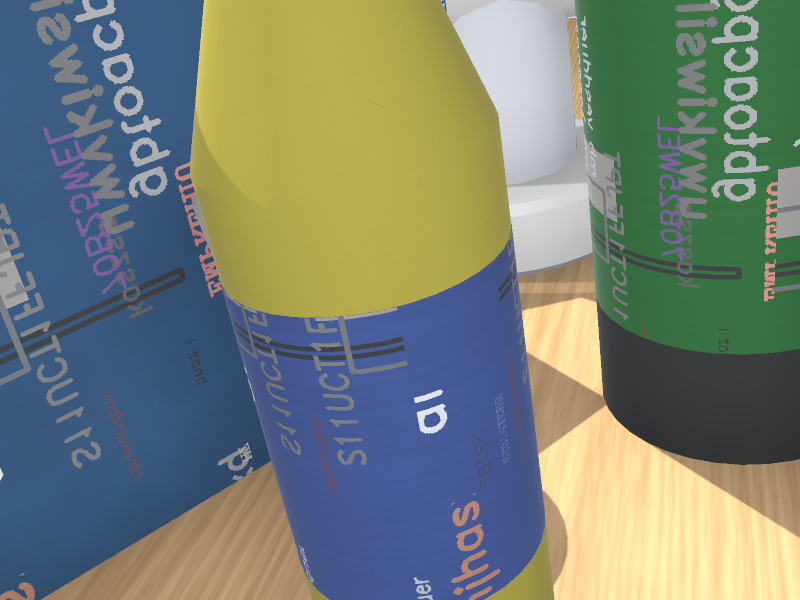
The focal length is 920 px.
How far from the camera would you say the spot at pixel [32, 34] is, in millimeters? That's 233 mm.
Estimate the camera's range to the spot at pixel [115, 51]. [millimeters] 248 mm or so.
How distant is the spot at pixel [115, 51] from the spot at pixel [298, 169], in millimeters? Looks like 122 mm.
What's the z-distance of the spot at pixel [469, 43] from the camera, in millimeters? 389 mm from the camera.
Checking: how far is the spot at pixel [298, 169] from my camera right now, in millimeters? It's about 151 mm away.
